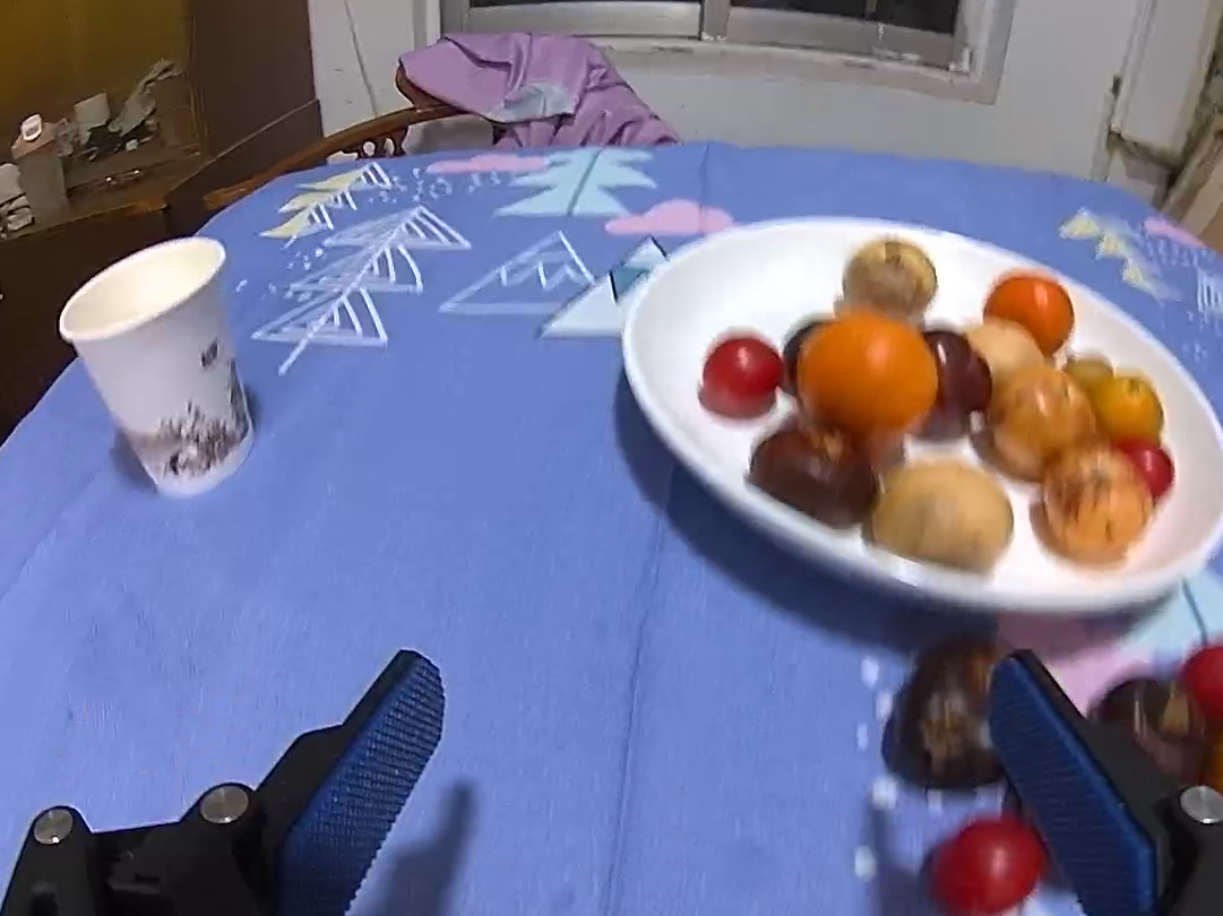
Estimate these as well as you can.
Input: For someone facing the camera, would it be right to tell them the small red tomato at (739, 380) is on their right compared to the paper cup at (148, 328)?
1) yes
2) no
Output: 2) no
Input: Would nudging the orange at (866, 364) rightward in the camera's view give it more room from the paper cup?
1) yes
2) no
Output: 1) yes
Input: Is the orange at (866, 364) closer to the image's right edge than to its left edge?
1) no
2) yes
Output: 2) yes
